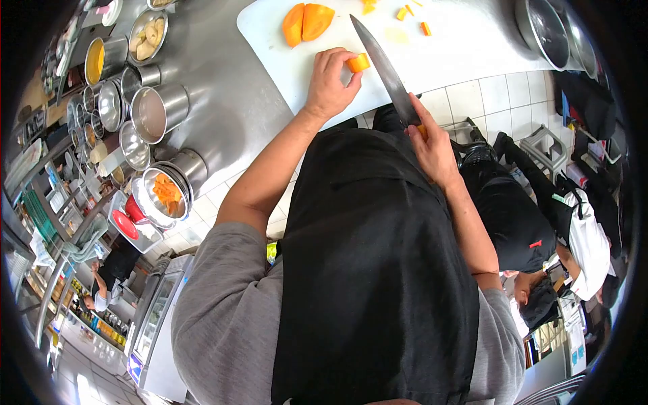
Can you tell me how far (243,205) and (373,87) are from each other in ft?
1.13

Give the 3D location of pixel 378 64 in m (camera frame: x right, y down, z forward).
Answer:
(0.106, -0.255, 0.296)

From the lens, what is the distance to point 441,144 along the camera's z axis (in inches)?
11.64

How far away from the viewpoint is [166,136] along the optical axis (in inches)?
18.43

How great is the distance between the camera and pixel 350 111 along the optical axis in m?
0.41

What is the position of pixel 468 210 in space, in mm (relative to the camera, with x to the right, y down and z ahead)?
(277, 7, 311)

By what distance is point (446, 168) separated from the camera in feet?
1.01

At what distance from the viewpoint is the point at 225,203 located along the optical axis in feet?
1.11

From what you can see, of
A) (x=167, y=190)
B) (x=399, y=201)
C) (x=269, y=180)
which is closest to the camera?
(x=399, y=201)

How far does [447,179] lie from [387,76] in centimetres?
21.3

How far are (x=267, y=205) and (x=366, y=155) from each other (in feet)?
0.78

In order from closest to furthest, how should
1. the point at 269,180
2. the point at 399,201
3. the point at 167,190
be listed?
1. the point at 399,201
2. the point at 269,180
3. the point at 167,190

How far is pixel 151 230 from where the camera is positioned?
3.325 feet

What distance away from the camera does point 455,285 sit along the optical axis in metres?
0.19

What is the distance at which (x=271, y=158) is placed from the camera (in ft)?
1.15

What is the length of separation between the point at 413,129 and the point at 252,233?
32.8 cm

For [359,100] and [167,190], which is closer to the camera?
[359,100]

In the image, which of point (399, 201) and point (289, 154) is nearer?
point (399, 201)

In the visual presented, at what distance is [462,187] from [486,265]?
162 mm

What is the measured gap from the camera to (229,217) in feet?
1.06

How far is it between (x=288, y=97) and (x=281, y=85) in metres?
0.03

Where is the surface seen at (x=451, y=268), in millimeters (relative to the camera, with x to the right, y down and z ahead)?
(165, 77, 212)
